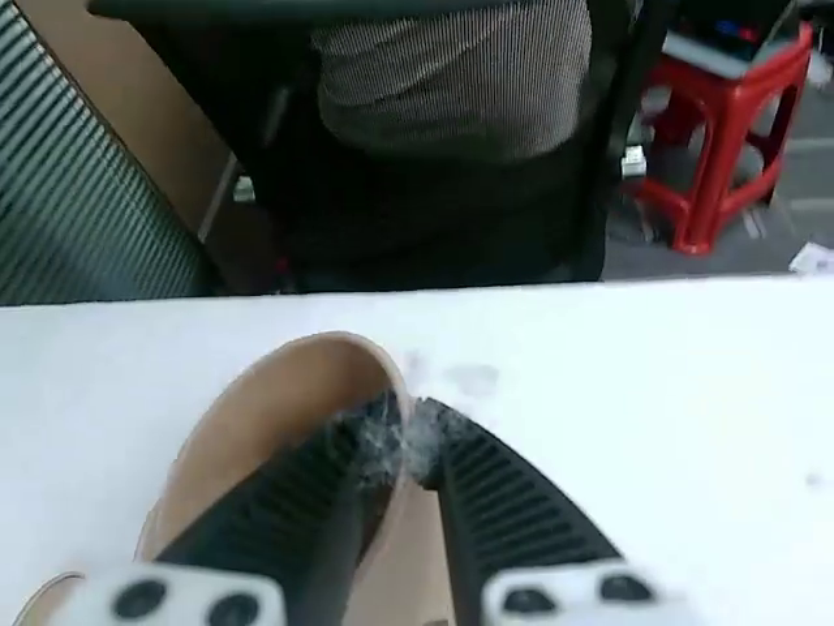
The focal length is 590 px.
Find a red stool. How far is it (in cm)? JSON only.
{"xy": [705, 98], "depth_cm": 115.2}
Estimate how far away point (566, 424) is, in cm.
38.4
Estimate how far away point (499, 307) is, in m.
0.448
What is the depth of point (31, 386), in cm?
45.8
